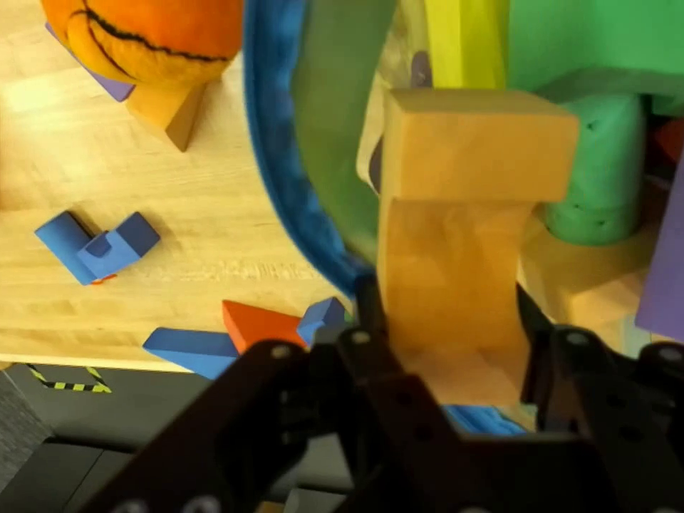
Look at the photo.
Is it the surface at <293, 301> or the surface at <19, 447> that's closer to the camera? surface at <293, 301>
Compared with the surface at <593, 328>, is the surface at <76, 451> farther from the camera? Yes.
i need the depth for the surface at <494, 358>
Give it in inches. Number only. 5.5
